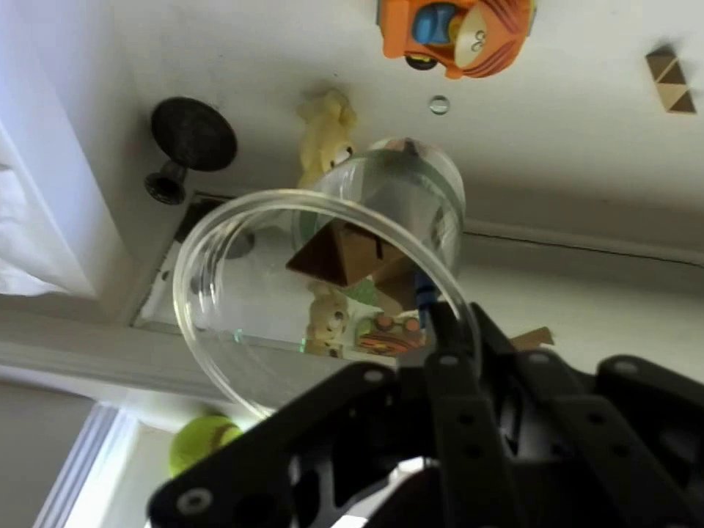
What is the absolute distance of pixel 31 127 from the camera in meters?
0.391

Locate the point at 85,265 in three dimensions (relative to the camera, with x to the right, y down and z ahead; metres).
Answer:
(-0.234, 0.002, 0.480)

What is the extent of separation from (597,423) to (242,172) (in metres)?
0.611

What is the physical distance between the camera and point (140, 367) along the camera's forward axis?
462 millimetres

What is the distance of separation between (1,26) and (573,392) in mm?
405

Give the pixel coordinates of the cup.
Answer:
[397,184]

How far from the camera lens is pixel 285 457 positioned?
94 millimetres

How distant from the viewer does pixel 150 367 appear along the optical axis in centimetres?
46.3

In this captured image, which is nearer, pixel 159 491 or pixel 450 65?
pixel 159 491

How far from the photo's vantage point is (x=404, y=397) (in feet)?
0.395

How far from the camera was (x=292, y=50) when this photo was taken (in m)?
0.519

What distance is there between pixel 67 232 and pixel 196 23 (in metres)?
0.234

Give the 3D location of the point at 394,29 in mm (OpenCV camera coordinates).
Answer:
(32, -177, 407)

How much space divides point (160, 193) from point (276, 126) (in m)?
0.144

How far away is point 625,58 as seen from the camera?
0.456 meters

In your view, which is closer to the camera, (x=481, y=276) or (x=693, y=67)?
(x=693, y=67)

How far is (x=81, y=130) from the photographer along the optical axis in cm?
48.7
